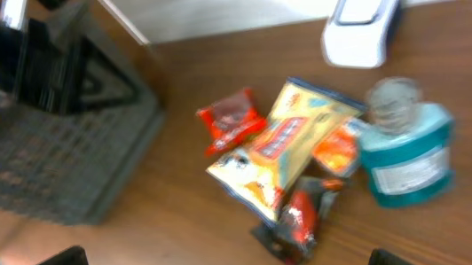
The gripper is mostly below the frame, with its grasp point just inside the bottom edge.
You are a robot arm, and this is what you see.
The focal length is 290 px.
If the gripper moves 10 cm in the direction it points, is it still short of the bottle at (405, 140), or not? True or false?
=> True
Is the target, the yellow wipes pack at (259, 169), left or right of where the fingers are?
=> Right
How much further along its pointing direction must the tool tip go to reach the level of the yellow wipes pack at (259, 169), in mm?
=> 287 mm
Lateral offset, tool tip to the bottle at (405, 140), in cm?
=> Right: 14.2 cm
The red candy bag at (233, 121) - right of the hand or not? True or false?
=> True
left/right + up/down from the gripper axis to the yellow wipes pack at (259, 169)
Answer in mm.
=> Right: 44 mm; down: 112 mm
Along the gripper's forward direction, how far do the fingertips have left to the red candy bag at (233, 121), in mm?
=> 423 mm
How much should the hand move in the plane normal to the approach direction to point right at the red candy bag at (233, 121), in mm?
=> Right: 10 mm; down: 86 mm
